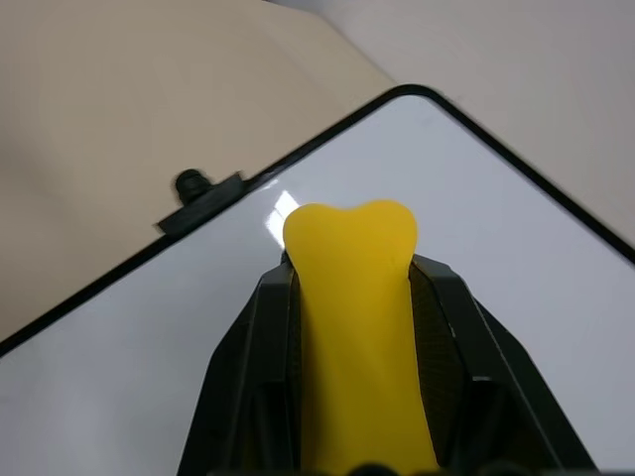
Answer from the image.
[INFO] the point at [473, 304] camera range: 73 mm
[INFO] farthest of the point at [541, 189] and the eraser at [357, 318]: The point at [541, 189]
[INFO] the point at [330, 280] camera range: 92 mm
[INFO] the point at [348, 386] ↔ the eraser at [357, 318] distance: 14 mm
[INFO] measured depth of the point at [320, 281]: 92 mm
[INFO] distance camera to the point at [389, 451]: 77 mm
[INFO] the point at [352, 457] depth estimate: 79 mm
